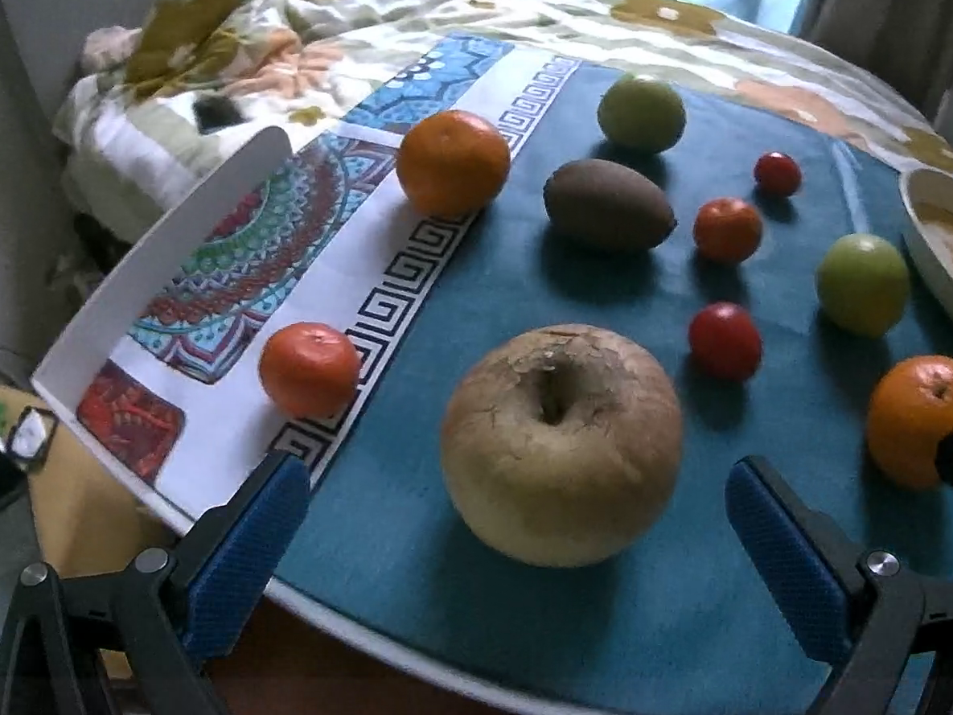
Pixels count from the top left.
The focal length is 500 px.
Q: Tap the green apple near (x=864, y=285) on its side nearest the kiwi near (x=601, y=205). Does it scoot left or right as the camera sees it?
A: right
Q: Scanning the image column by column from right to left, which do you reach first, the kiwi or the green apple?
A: the green apple
